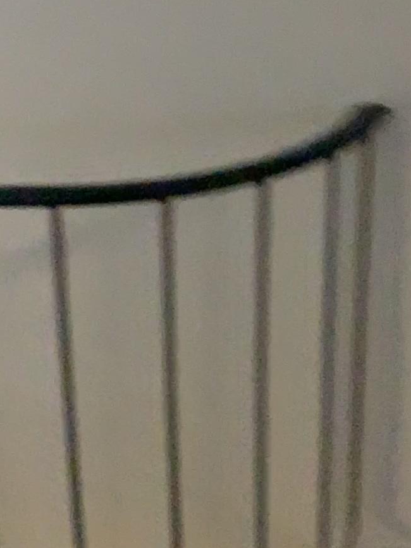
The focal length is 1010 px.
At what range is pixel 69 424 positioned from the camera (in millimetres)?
1417

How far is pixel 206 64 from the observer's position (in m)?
1.57

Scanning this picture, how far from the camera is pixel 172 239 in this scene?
68.0 inches

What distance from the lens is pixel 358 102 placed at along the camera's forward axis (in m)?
1.52

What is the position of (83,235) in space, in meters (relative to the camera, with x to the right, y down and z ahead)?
(-0.21, -0.07, 1.78)

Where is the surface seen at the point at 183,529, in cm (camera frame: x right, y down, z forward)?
(-4, 49, 201)

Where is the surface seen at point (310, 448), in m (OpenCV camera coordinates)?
(0.19, 0.31, 1.84)

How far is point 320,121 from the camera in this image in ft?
5.11

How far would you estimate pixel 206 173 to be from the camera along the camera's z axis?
1.65 metres

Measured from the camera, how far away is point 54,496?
6.97ft

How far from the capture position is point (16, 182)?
1752mm

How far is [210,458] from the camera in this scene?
1.93m
